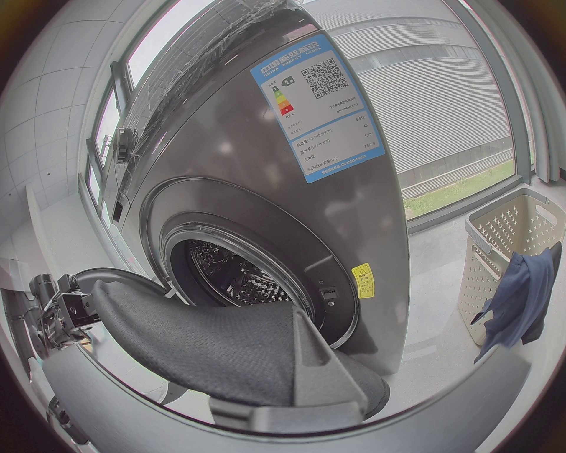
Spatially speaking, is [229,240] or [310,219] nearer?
[310,219]

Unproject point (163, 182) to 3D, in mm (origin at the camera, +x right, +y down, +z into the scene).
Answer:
(-155, -55, 162)

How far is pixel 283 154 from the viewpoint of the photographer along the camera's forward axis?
0.111 m

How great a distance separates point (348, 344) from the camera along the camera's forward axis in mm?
213

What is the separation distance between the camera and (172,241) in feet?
0.730

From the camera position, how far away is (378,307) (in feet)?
0.526

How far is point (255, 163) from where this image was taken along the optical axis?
12.1cm

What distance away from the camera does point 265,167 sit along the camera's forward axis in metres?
0.120

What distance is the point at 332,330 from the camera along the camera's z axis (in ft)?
0.728

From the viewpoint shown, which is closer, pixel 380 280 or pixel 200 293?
pixel 380 280

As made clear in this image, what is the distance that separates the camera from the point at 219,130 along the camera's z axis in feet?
0.373

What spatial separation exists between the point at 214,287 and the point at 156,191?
0.315 meters

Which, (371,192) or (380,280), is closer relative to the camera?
(371,192)

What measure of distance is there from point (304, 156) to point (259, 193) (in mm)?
51

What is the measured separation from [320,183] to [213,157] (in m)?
0.100

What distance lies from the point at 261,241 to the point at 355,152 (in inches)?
5.14

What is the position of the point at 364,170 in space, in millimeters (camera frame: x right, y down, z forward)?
(61, -42, 103)
